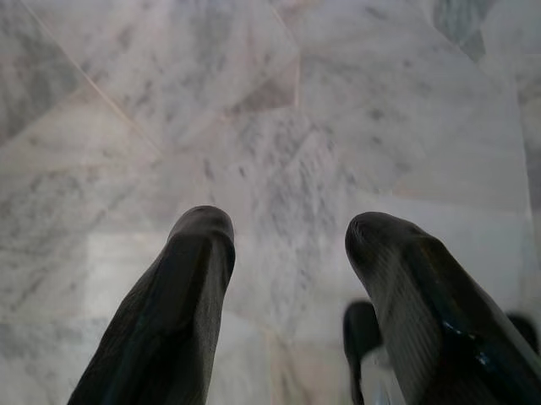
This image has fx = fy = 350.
1. Please compare the surface at (x=313, y=251) and the surface at (x=180, y=48) and say which is nearer to the camera.
The surface at (x=313, y=251) is nearer the lens.
2. Tell me the distance between the surface at (x=313, y=251) and the surface at (x=180, y=48). In cm, please.
I'd say 52.3 cm.
3. distance from camera to the surface at (x=303, y=35)? In cm, please.
Somewhere near 73.4 cm.
4. Given 50 cm, is the surface at (x=505, y=26) nearer the camera than that?
No.
5. Could you estimate how far the surface at (x=102, y=164) is from the camera? In cm, please.
Depth: 72.5 cm.
6. Tell me how far into the scene the surface at (x=294, y=170) sits, measured from the camera. In cm, please.
I'd say 68.2 cm.
